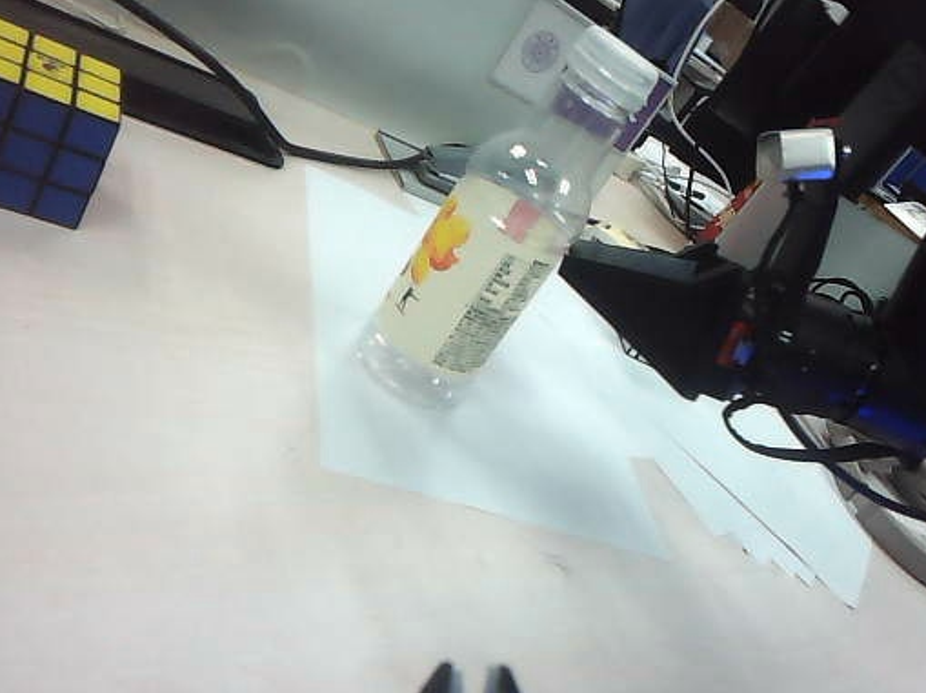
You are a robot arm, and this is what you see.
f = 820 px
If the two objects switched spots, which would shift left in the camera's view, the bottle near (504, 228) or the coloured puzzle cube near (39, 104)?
the bottle

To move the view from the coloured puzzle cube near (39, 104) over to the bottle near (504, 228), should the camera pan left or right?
right

